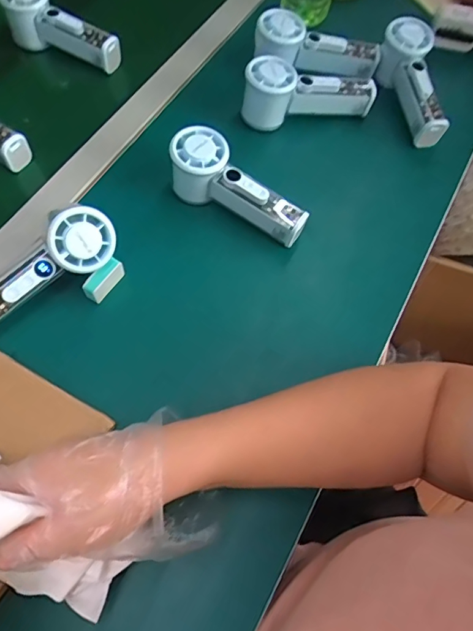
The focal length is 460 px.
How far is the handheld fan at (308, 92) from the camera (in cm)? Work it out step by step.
Edge pixels: (244, 71), (374, 101)
Actual size ≈ 15.4 cm
Size in the image = sqrt((374 - 244)^2 + (101 - 71)^2) = 133 px
Depth = focal length * actual size / size in the image = 460 * 15.4 / 133 = 53.3 cm
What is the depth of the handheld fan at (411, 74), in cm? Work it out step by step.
Edge pixels: (397, 17), (420, 148)
Actual size ≈ 15.9 cm
Size in the image = sqrt((420 - 397)^2 + (148 - 17)^2) = 133 px
Depth = focal length * actual size / size in the image = 460 * 15.9 / 133 = 55.0 cm
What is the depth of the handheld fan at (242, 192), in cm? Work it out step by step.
Edge pixels: (171, 138), (291, 246)
Actual size ≈ 16.6 cm
Size in the image = sqrt((291 - 171)^2 + (246 - 138)^2) = 161 px
Depth = focal length * actual size / size in the image = 460 * 16.6 / 161 = 47.4 cm
